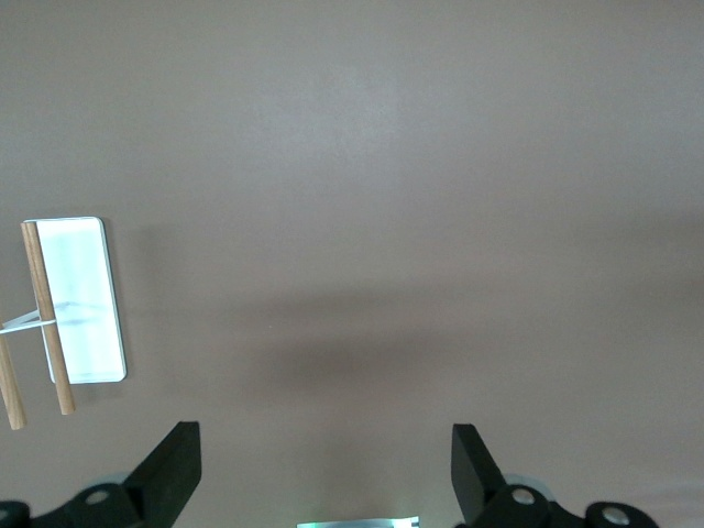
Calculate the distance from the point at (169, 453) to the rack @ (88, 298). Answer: They're about 57.4cm apart.
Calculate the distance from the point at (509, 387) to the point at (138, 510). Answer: They're about 61.1cm apart.
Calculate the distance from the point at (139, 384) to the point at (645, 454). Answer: They're about 78.4cm apart.
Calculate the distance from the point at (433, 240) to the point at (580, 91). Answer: They're about 27.4cm apart.
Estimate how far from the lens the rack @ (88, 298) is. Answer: The depth is 60.1cm.
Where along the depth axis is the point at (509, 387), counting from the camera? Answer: Close to 63.7cm.
